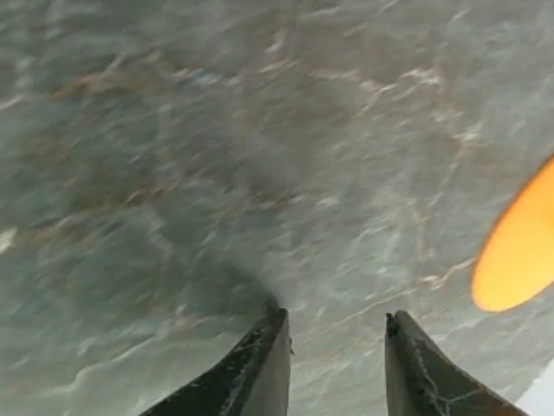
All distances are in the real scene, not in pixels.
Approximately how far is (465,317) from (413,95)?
0.108 meters

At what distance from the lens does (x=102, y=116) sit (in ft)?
0.305

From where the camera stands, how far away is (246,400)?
0.093m

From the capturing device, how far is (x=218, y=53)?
0.097m

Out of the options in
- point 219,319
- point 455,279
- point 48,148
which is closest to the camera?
point 48,148

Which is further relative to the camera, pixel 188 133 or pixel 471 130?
pixel 471 130

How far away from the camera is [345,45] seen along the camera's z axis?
0.110 meters

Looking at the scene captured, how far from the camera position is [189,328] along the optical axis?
132mm

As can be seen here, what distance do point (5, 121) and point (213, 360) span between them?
75mm

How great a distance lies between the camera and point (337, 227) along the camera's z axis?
0.139 m

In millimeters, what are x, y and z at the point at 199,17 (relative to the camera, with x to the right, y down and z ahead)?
(-10, -26, 92)

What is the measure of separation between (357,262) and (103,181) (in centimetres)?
7.1

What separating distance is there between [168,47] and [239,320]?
67 millimetres

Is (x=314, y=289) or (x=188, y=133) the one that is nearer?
(x=188, y=133)

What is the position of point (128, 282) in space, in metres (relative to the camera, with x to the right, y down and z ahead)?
(-0.026, 0.013, 0.115)

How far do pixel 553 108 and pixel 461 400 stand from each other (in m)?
0.098

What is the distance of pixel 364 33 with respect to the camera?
0.361ft

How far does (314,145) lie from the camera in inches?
4.71

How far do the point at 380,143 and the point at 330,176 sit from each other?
0.49 inches

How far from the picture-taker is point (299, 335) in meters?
0.158

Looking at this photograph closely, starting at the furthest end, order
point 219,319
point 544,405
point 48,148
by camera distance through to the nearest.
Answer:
point 544,405
point 219,319
point 48,148

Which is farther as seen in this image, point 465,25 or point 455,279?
point 455,279

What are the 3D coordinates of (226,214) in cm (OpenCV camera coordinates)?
(-0.9, 0.1, 11.8)
